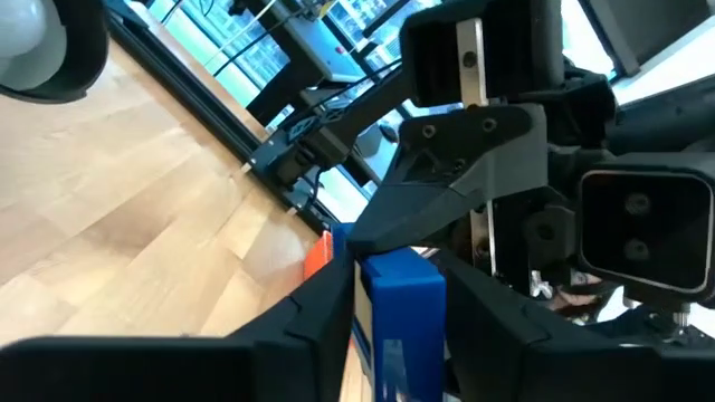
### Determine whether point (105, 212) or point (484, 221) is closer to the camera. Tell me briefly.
Point (484, 221) is the nearer one.

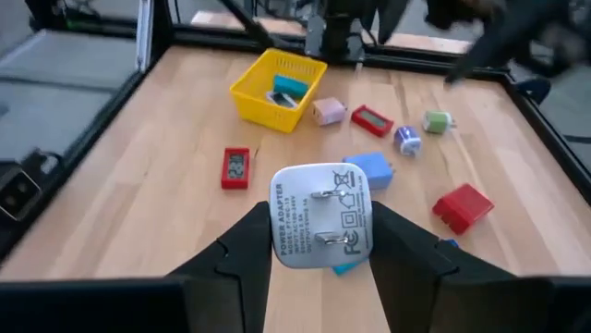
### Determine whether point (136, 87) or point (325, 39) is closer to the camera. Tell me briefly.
Point (136, 87) is the nearer one.

